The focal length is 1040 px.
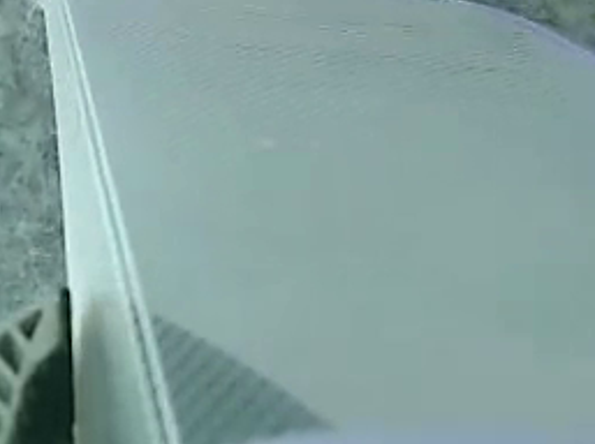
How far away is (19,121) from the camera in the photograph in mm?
257

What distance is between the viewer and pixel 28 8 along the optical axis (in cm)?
25.8

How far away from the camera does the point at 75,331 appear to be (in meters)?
0.139

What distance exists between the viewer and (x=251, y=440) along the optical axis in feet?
0.342

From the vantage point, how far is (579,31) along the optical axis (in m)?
0.298

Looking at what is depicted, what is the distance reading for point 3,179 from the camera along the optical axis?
0.842 feet

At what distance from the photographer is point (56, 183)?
0.261 m
